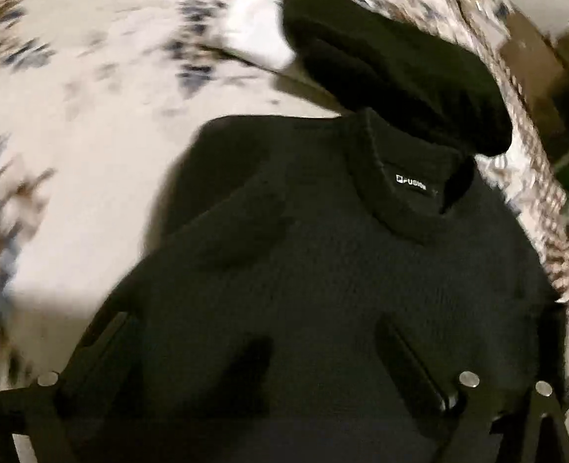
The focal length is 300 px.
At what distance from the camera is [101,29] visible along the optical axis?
0.845ft

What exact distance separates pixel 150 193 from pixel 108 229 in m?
0.045

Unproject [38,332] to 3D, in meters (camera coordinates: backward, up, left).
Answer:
(-0.165, -0.079, 0.185)

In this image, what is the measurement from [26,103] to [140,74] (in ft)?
0.430

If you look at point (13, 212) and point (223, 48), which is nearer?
point (13, 212)

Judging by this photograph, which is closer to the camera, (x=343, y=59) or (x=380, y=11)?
(x=343, y=59)

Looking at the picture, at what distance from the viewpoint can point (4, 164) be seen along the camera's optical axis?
0.186 meters

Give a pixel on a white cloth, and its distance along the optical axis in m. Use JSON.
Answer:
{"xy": [259, 25], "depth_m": 0.291}

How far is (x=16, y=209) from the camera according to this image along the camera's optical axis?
18.2cm

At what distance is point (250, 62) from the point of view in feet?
0.951

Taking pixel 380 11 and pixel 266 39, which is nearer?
pixel 266 39

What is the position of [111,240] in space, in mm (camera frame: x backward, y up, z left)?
(-206, -8, 132)

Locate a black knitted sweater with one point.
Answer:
[303, 288]

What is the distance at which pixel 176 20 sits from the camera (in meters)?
0.290

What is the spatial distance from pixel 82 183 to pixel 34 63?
0.197 metres

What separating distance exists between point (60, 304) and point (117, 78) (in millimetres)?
224

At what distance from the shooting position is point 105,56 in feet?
0.815

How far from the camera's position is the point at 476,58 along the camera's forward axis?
329 mm

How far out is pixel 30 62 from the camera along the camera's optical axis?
0.715ft
